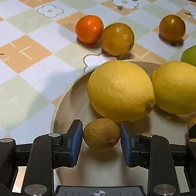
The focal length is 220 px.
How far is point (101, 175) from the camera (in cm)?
16.8
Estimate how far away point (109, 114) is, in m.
0.183
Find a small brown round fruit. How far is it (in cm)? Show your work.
Pixel: (101, 133)
Endpoints: (101, 118), (101, 151)
Size in pixels = 151 − 118 = 33 px
True size ≈ 2.3 cm
Distance from the camera = focal length × true size ÷ size in pixels = 220 × 2.3 ÷ 33 = 15.3 cm
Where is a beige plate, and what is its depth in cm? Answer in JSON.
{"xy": [73, 104], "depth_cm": 20.1}
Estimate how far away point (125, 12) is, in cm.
39.1
